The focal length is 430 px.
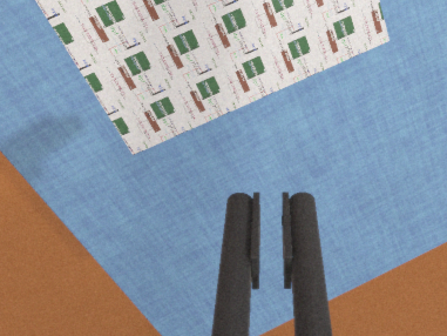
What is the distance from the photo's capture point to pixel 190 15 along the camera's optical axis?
401 millimetres

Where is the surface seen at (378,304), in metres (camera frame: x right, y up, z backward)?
(0.678, -0.595, -1.859)

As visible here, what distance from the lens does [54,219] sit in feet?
4.880

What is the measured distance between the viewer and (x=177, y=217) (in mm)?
507

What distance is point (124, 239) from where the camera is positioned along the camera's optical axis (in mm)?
514

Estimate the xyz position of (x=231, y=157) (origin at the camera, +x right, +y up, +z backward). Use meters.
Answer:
(0.010, 0.013, -0.477)

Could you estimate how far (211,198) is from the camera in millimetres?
500

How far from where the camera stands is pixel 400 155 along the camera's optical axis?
0.499 m

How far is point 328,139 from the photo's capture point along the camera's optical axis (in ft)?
1.571

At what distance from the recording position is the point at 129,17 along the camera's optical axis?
398mm

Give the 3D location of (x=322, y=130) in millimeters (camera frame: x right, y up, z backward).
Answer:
(113, 42, -473)

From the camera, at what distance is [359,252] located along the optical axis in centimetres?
56.4
